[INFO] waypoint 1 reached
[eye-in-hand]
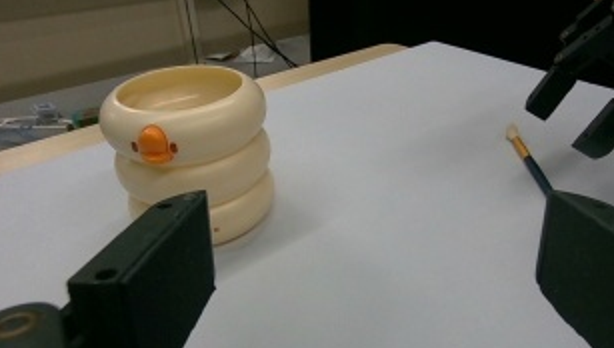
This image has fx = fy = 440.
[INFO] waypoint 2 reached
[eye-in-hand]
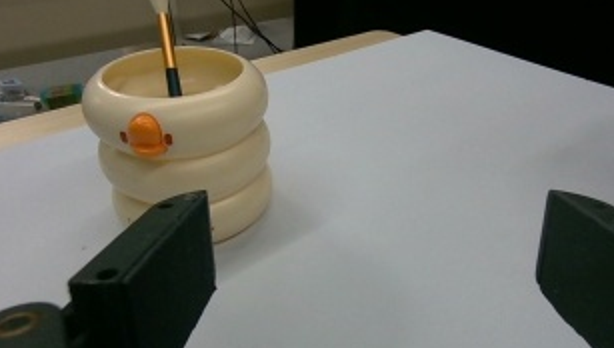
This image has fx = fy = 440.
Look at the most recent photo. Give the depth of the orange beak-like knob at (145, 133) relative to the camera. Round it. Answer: Approximately 22 centimeters
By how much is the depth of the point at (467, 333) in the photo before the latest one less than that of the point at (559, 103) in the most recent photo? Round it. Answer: 23 centimeters
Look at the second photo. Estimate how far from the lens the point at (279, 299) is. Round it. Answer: Approximately 24 centimeters
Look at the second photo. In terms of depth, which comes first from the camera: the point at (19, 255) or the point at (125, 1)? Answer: The point at (19, 255)
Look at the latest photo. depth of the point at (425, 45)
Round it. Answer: Approximately 62 centimeters
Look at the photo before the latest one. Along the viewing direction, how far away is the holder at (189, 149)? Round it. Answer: Approximately 25 centimeters
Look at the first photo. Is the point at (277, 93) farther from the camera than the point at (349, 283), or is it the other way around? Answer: The point at (277, 93)
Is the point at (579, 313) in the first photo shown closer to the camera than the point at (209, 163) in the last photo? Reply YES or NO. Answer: YES
